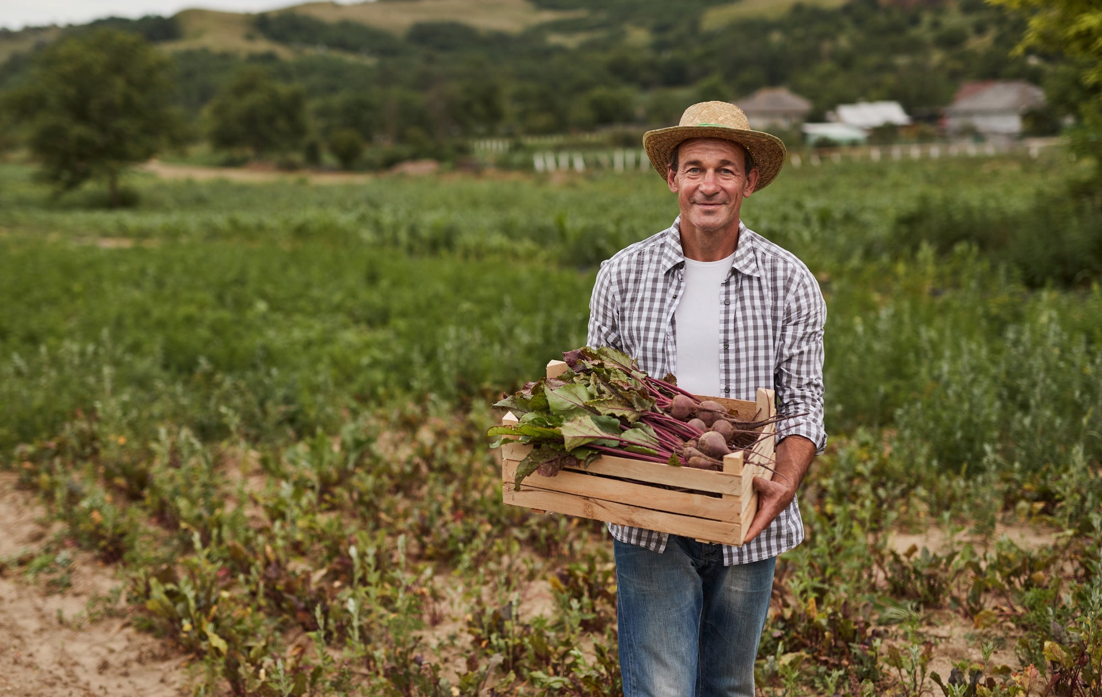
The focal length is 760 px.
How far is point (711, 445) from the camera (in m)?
1.927
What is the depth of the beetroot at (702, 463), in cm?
191.6
